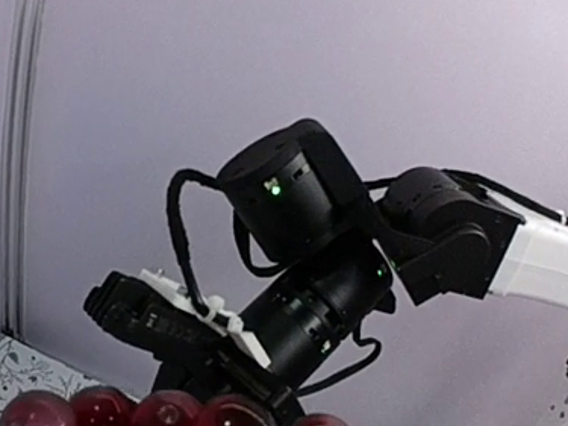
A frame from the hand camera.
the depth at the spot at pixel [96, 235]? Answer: approximately 732 mm
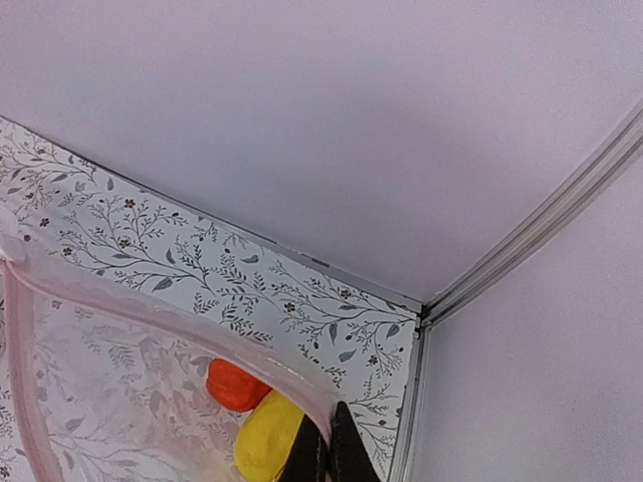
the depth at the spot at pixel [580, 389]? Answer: approximately 239 mm
